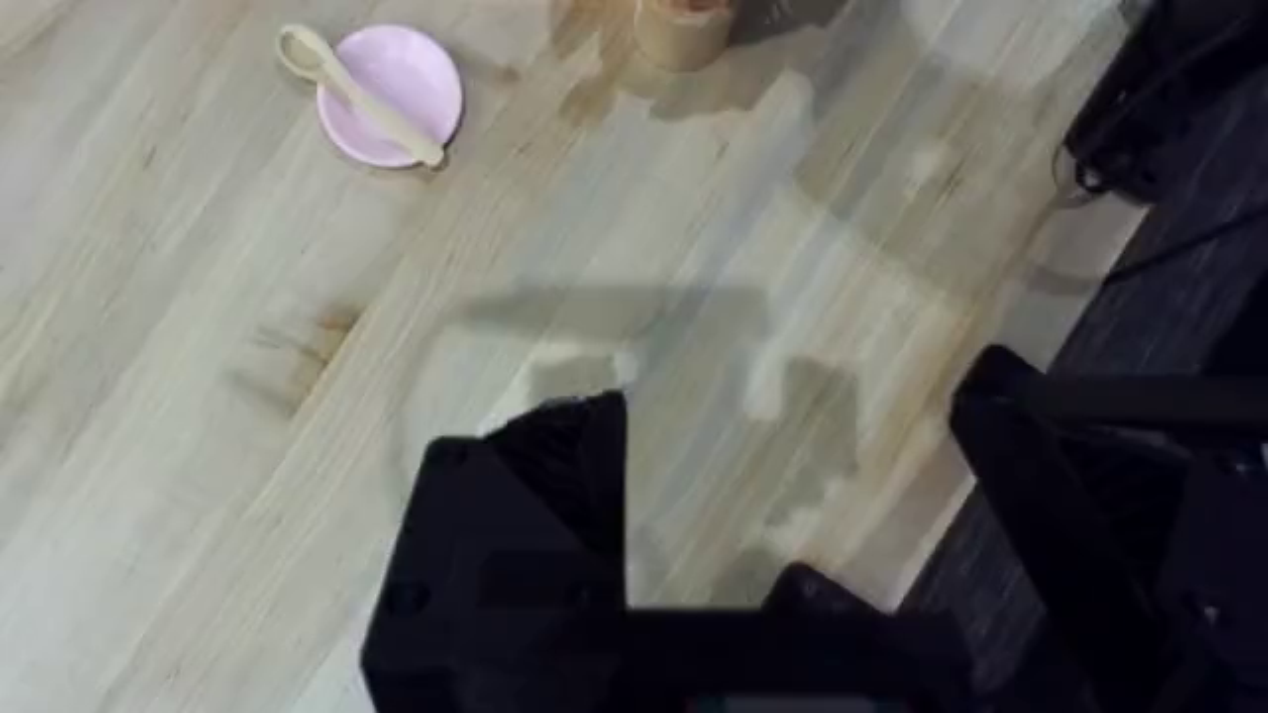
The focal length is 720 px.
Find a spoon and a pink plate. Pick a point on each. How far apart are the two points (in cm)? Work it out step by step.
Spoon: pixel (306, 52), depth ≈ 40.2 cm
Pink plate: pixel (399, 62), depth ≈ 40.8 cm
Difference in the image plane ≈ 5.0 cm
Depth difference = 40.8 - 40.2 = 0.6 cm
Straight-line distance = sqrt(difference in the image plane^2 + depth difference^2) = sqrt(5.0^2 + 0.6^2) = 5.0 cm
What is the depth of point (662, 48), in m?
0.401
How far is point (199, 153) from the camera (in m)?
0.407
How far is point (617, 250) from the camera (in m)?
0.423
